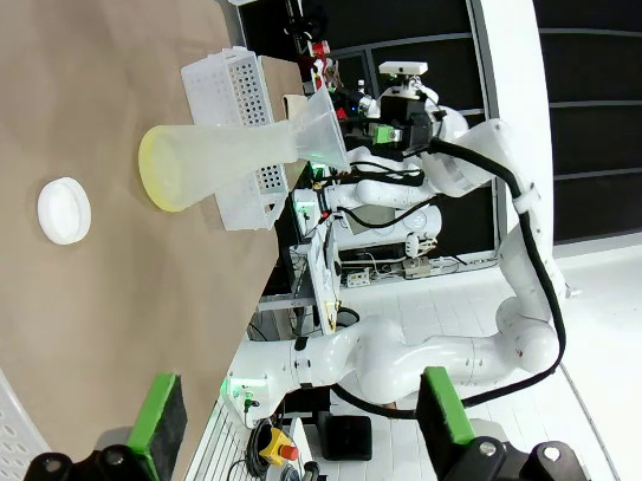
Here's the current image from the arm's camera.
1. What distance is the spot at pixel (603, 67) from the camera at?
About 3475 mm
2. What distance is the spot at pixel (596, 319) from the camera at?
About 3366 mm
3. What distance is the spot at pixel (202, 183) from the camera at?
About 451 mm
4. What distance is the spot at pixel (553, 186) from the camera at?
About 4140 mm
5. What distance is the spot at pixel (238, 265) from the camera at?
About 708 mm
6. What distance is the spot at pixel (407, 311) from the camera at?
About 4495 mm
